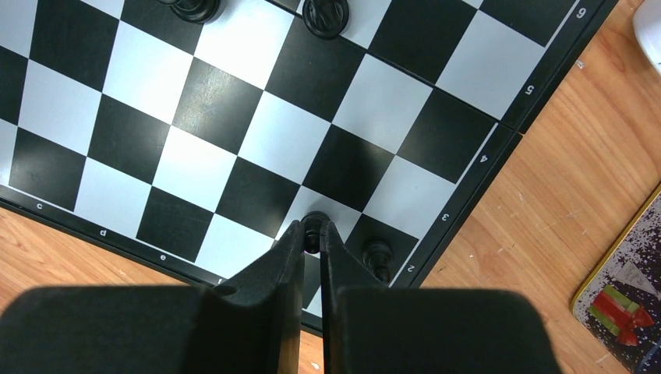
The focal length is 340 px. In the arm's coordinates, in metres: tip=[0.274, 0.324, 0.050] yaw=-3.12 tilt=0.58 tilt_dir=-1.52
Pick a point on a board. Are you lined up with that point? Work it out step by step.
Board: at (191, 132)
Going straight down, the gripper lands at: (313, 229)
Offset right in the image ≈ -0.054 m
Offset up in the image ≈ 0.041 m
Image right, in the arm's axes = (cos(yaw), sin(yaw)) = (cos(-3.12), sin(-3.12)) = (-1.000, -0.022)
Image up, in the arm's axes = (-sin(yaw), cos(yaw)) = (0.022, -1.000)
Move = offset right × image right + offset up × image up = -0.054 × (-1.000, -0.022) + 0.041 × (0.022, -1.000) = (0.055, -0.040) m
New position = tip + move = (0.274, 0.324) + (0.055, -0.040) = (0.329, 0.284) m
Distance to move = √(0.055² + (-0.040)²) = 0.068 m
Lined up (within 0.02 m)? 0.068 ≥ 0.02, so no
